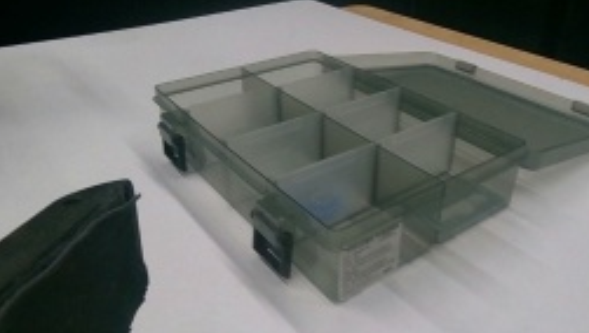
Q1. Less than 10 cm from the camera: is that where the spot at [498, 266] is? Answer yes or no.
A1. No

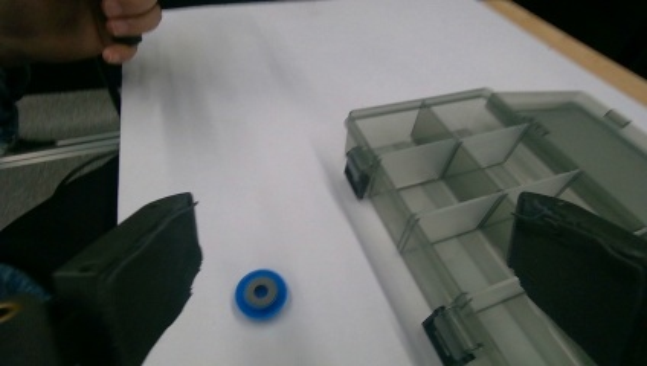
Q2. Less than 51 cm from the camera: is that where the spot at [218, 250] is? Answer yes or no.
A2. Yes

